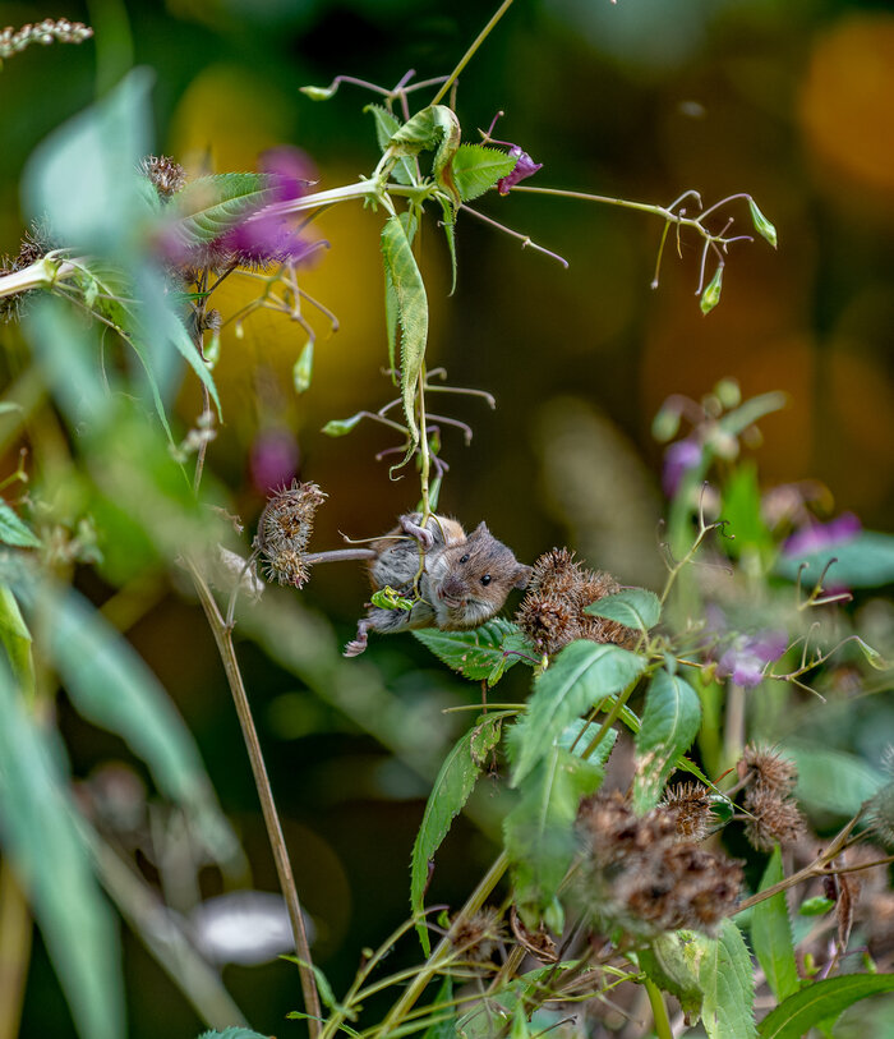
object length the dried seed head near x=287, y=532 = 0.033 m
the hanging green leaf near x=405, y=313 vs the harvest mouse near x=442, y=577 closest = the hanging green leaf
